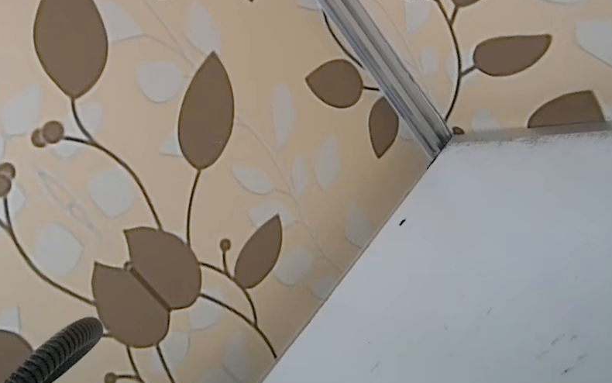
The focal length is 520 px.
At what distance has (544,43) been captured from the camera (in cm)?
67.9

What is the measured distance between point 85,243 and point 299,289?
1.080 ft

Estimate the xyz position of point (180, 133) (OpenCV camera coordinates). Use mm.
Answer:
(-174, -75, 703)

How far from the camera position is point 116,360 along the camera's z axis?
66.3 centimetres

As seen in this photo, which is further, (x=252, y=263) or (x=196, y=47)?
(x=252, y=263)

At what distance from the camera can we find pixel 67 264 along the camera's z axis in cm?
62.5

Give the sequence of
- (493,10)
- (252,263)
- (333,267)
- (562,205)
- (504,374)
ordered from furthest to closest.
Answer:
(333,267), (252,263), (493,10), (562,205), (504,374)

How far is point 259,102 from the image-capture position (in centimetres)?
76.6

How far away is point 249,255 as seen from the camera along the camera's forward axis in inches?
30.05

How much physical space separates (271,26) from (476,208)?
1.172 feet

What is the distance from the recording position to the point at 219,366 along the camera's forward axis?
2.440 feet

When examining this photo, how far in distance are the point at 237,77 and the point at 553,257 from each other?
426 millimetres

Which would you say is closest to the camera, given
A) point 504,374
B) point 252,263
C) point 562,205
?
point 504,374

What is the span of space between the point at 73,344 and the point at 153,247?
1.676 feet

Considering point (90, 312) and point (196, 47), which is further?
point (196, 47)

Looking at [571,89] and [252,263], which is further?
[252,263]

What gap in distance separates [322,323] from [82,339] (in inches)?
21.07

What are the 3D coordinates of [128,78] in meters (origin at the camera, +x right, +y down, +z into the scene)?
(-0.236, -0.142, 0.661)

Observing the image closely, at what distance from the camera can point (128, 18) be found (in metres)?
0.661

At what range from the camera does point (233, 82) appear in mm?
743

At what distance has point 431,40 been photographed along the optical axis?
0.782 meters

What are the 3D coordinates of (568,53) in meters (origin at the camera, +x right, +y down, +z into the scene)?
(0.279, -0.144, 0.672)

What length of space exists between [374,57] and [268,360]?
45.5 centimetres
